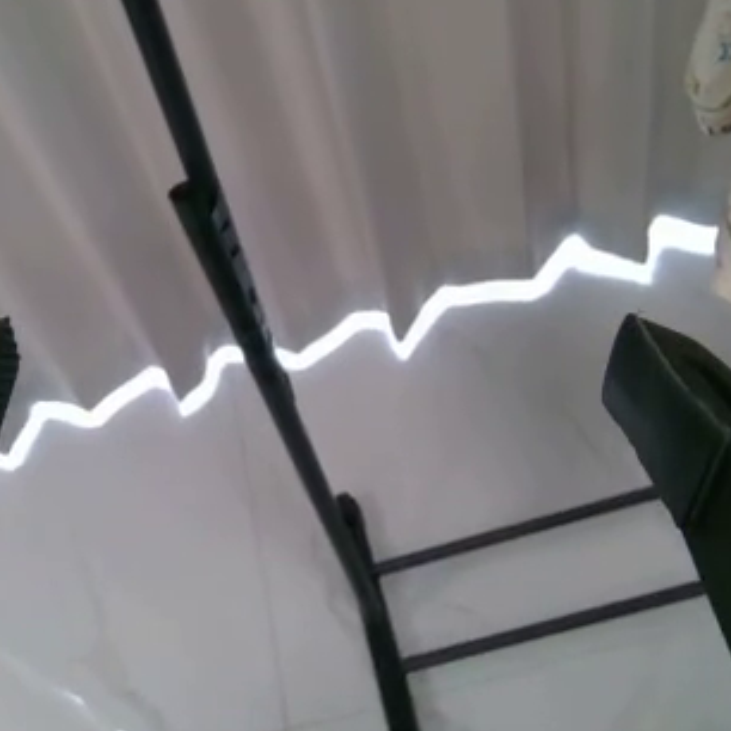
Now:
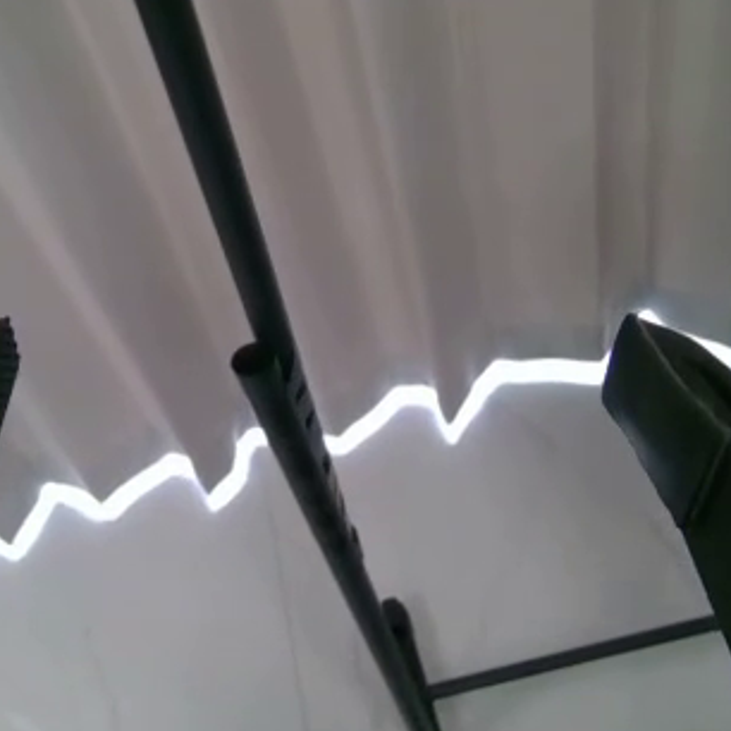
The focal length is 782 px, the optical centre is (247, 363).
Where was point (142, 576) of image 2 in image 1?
[123, 483]
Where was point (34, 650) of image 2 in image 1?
[26, 548]
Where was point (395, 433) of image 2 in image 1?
[351, 353]
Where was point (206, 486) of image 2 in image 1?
[179, 395]
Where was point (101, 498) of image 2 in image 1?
[88, 408]
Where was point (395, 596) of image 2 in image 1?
[348, 491]
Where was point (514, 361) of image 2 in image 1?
[458, 286]
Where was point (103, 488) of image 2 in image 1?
[90, 399]
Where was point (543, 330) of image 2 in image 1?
[486, 262]
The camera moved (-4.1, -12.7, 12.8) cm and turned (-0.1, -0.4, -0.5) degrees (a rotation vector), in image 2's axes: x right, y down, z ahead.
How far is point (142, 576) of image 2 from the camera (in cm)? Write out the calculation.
Same point in image 1: (123, 483)
Lens distortion: small
Without the rotation = (123, 483) rotated by (0.1, 0.4, 0.5) degrees = (128, 480)
Shift in y = 480 - 576 = -96 px
Pixels from centre = 480 - 363 = 117 px
Depth = (focal length * move down - pixels from centre * move ahead) / shift = (782 * (-12.7) - 117 * 12.8) / (-96) = (-9931.4 - 1497.6) / (-96) = -11429 / (-96) = 119.1 cm
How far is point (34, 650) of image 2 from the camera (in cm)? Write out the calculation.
Same point in image 1: (26, 548)
Lens distortion: small
Without the rotation = (26, 548) rotated by (0.1, 0.4, 0.5) degrees = (30, 544)
Shift in y = 544 - 650 = -106 px
Pixels from centre = 544 - 363 = 181 px
Depth = (focal length * move down - pixels from centre * move ahead) / shift = (782 * (-12.7) - 181 * 12.8) / (-106) = (-9931.4 - 2316.8) / (-106) = -12248.2 / (-106) = 115.5 cm
